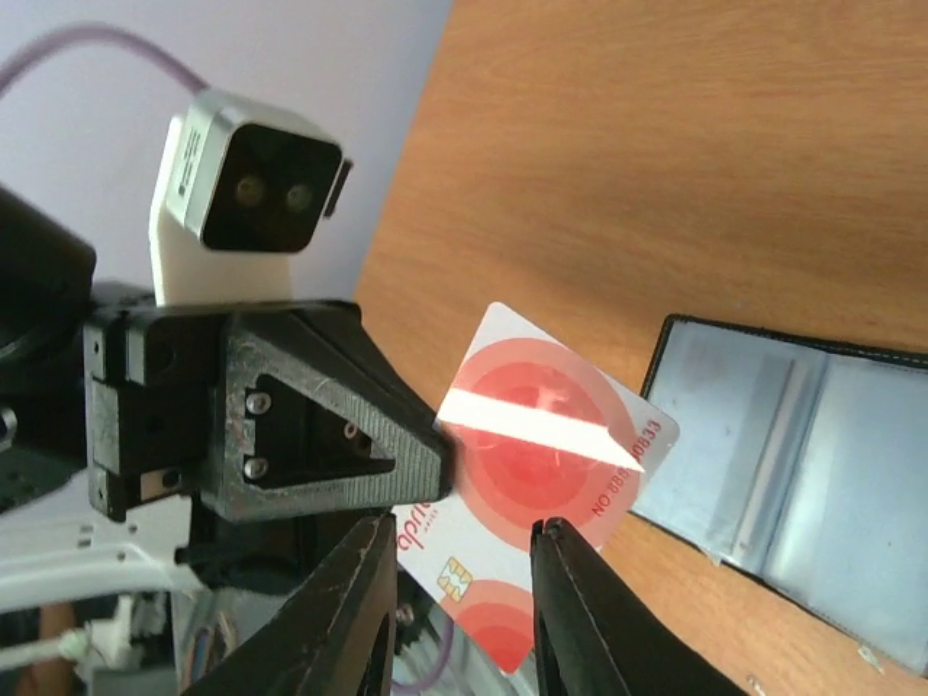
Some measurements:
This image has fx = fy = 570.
1. The gripper tips — how far from the card holder at pixel (x=793, y=474)? Give it in cm. Just the number.
18.4
